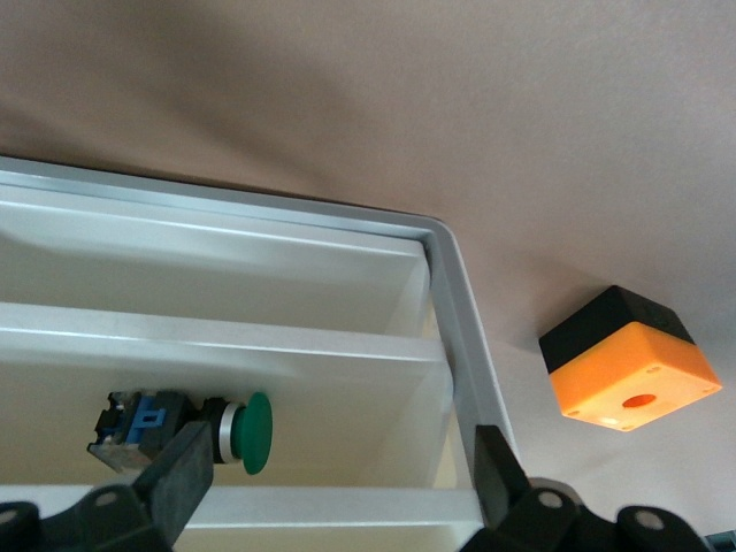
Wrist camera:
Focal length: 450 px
Compute the depth of the green-capped button in camera coordinates. Use millimetres. No need to be exact. -> approx. 210 mm
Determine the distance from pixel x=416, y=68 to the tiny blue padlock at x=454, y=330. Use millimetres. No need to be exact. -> no tiny blue padlock in view
